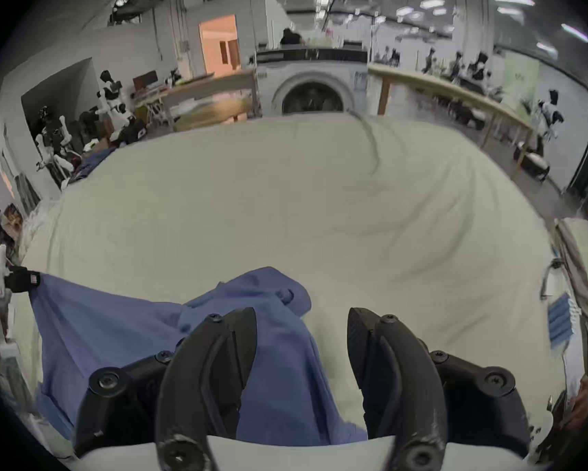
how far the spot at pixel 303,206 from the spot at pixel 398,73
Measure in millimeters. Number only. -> 988
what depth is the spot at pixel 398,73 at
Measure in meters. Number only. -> 0.658
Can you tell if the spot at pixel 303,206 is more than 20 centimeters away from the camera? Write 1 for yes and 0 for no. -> 1
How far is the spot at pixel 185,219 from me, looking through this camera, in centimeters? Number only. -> 30.5
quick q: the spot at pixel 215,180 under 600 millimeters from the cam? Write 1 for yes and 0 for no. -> 1
